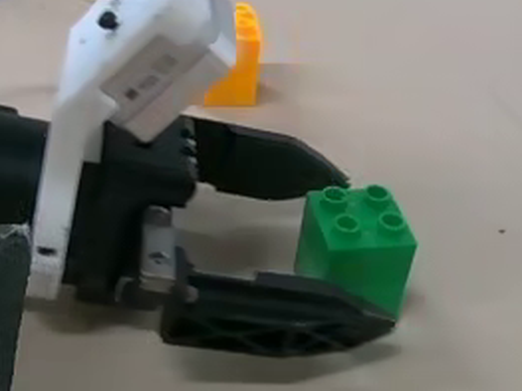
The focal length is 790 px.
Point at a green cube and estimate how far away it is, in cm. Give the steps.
Location: (358, 243)
Endpoints: (301, 229), (413, 257)
Size in pixels = √((413 − 301)² + (257 − 229)²) = 115 px
True size ≈ 3.9 cm
Distance from the camera = focal length × true size ÷ size in pixels = 790 × 3.9 ÷ 115 = 26.8 cm
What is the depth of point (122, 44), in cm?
20.4
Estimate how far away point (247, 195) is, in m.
0.30
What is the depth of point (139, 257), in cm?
23.9
